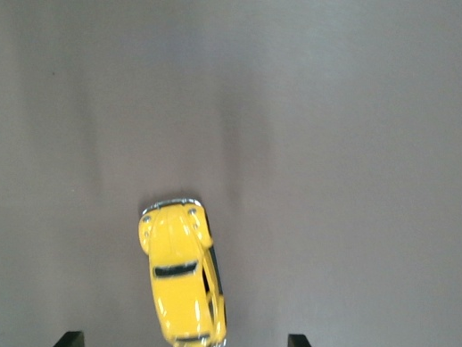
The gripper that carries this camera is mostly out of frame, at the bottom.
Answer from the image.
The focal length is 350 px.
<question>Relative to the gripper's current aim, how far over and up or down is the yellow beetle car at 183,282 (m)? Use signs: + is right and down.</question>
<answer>-0.006, -0.013</answer>
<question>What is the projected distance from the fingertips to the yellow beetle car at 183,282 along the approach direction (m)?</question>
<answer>0.049</answer>
